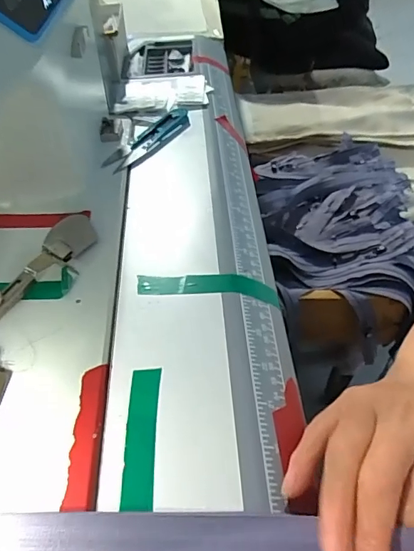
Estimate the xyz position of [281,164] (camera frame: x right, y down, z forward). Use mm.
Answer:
(132, -198, 791)

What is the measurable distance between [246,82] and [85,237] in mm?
1897

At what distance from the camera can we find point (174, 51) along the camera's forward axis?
600mm

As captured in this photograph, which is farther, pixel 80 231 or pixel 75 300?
pixel 80 231

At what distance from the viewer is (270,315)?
1.062 feet

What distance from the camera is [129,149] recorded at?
447mm

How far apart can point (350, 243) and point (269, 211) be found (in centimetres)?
12.9

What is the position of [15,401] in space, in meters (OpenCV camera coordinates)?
(-0.113, 0.074, 0.272)

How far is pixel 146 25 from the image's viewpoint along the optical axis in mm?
649

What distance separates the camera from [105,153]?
0.44m

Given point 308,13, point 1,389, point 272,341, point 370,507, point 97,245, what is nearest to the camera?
point 370,507

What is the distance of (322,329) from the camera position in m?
0.63

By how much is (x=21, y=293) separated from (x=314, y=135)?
766 millimetres

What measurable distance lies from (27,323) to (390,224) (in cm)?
57.3

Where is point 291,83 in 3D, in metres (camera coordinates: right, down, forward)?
(0.248, -0.569, 1.307)

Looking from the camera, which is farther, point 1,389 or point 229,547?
point 1,389

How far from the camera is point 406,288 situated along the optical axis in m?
0.62

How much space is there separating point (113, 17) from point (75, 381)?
48.8 cm

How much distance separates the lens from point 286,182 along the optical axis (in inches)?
30.00

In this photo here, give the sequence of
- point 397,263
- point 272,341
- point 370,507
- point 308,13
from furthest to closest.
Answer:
1. point 308,13
2. point 397,263
3. point 272,341
4. point 370,507

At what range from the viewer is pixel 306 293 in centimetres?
61.7

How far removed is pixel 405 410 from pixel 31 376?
0.698 feet

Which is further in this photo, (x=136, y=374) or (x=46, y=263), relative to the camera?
(x=46, y=263)
